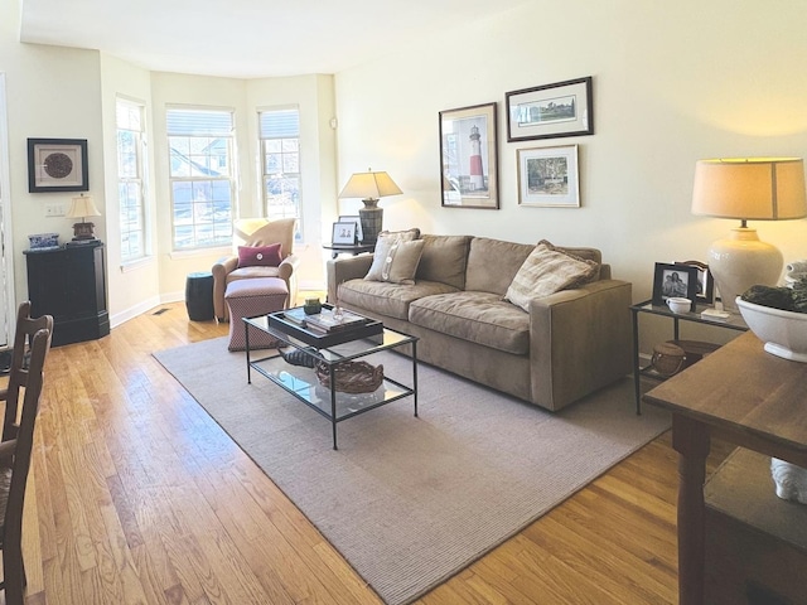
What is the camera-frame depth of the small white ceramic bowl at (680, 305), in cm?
281.1
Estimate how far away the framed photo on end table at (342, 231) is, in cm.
560.2
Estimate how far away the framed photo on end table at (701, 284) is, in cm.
294.4
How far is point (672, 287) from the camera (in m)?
2.973
